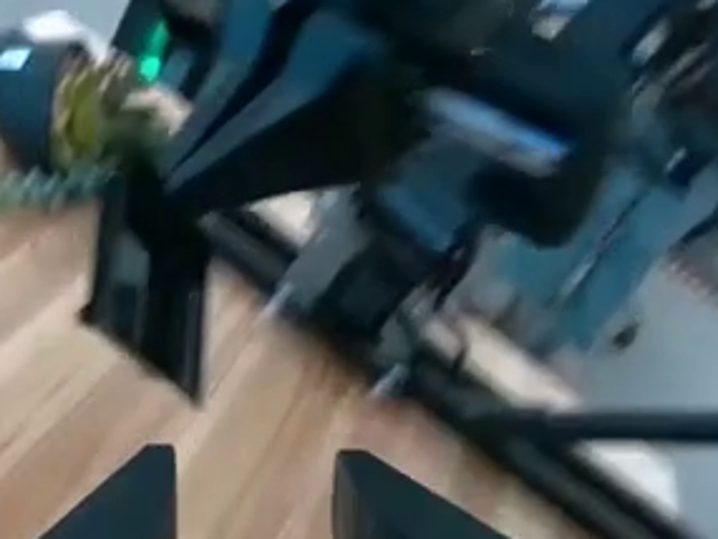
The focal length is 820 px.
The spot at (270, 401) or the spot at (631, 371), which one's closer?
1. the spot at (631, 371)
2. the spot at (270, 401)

2. the spot at (270, 401)

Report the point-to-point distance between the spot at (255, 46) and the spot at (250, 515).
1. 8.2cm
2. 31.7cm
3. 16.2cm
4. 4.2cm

2. 31.7cm

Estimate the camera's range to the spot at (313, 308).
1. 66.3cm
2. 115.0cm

1. 66.3cm

